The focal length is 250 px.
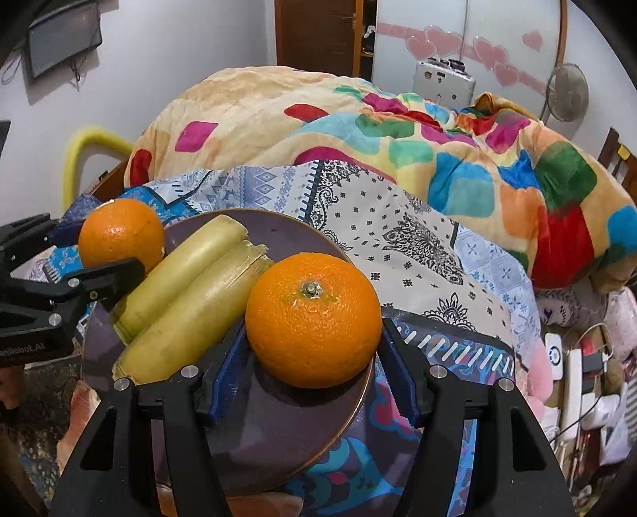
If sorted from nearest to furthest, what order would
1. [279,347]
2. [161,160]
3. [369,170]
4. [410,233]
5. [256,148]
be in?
[279,347] < [410,233] < [369,170] < [256,148] < [161,160]

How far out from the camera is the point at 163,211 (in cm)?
31.0

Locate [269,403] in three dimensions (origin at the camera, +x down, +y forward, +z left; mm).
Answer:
(72, 112, 22)

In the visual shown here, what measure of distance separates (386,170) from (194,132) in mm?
383

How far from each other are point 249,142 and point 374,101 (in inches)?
18.47

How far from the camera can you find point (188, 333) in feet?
0.34

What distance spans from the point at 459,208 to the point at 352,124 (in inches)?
9.10

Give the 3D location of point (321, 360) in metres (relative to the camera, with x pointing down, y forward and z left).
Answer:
(0.037, 0.089, -0.004)

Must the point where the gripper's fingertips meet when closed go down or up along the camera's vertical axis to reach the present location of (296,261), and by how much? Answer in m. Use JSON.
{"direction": "up", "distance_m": 0.038}

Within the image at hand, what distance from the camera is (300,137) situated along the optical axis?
0.32 m

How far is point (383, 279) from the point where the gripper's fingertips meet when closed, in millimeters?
61

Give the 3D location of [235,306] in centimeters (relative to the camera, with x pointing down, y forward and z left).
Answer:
(2.1, 11.8, 3.8)

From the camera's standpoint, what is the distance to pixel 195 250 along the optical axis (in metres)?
0.14

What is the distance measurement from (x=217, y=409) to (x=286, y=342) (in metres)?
0.04

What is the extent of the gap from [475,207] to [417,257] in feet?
0.65

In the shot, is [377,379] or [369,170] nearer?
[377,379]

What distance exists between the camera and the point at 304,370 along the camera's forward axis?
3.54 inches

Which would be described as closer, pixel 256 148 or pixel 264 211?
pixel 264 211

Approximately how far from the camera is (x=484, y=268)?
0.28 m

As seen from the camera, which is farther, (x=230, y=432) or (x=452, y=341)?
(x=452, y=341)

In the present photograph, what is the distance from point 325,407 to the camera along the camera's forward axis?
4.09 inches

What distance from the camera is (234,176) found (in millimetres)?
315

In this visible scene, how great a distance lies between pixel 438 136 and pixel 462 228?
253mm

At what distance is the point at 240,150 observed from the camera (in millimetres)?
373

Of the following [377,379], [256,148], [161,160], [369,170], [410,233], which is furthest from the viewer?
[161,160]

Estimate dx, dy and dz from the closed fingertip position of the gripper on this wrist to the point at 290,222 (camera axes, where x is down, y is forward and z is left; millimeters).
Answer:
(-67, 51, 16)

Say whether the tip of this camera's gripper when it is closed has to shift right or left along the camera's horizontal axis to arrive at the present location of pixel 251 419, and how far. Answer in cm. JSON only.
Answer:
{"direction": "left", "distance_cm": 3.2}
